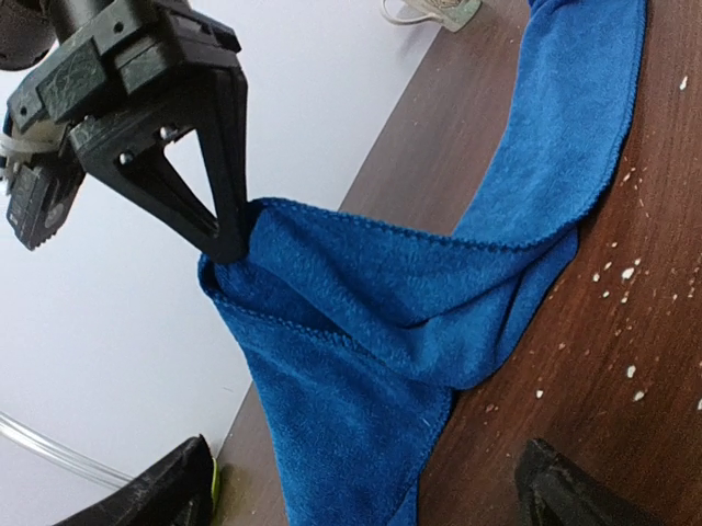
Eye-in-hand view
<question>Please report the distance between the lens and the spot at (440, 138). Answer in a sentence.</question>
<answer>The z-distance from the camera to the spot at (440, 138) is 35.1 cm.</answer>
<question>Please report the distance between the lens and the spot at (190, 164). Answer in a sentence.</question>
<answer>The z-distance from the camera to the spot at (190, 164) is 52.8 cm.</answer>
<question>Please report the distance between the lens and the spot at (602, 286). Answer in a sentence.</question>
<answer>The z-distance from the camera to the spot at (602, 286) is 12.9 cm.</answer>
<question>Please report the distance between the lens and the spot at (100, 250). Answer in a sentence.</question>
<answer>The z-distance from the camera to the spot at (100, 250) is 51.0 cm.</answer>
